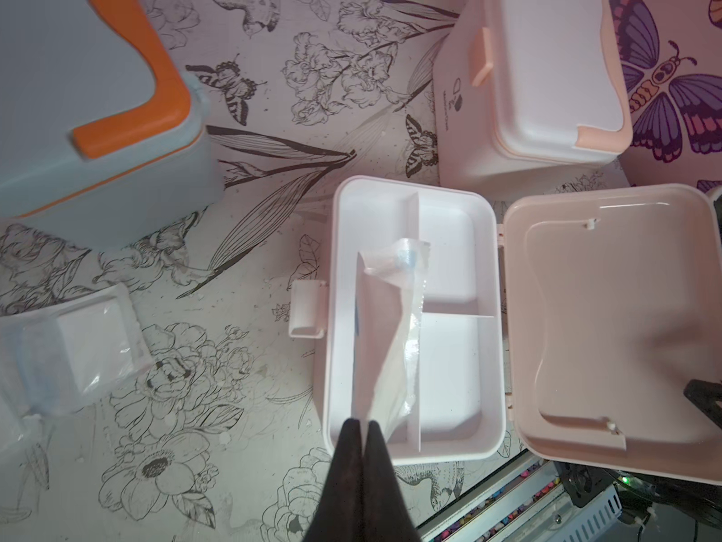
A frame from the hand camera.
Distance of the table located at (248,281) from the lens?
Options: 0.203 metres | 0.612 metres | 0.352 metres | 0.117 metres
0.352 metres
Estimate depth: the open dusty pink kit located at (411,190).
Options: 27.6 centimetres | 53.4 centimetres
27.6 centimetres
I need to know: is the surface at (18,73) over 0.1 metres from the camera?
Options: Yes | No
Yes
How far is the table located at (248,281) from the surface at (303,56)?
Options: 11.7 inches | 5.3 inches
11.7 inches
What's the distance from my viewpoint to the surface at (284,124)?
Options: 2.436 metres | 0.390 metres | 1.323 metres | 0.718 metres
0.390 metres
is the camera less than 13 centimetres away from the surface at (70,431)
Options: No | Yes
No
